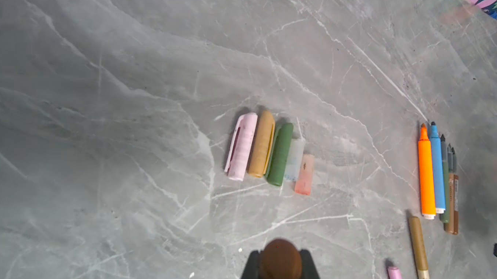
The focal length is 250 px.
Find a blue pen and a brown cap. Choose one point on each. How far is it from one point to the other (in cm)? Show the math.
Blue pen: pixel (440, 200), depth ≈ 33.7 cm
Brown cap: pixel (415, 226), depth ≈ 30.8 cm
Difference across the image ≈ 5.4 cm
Depth difference = 33.7 - 30.8 = 2.9 cm
Distance = √(difference across the image² + depth difference²) = √(5.4² + 2.9²) = 6.1 cm
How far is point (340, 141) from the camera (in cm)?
28.6
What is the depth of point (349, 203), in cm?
27.6
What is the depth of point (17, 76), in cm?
16.0
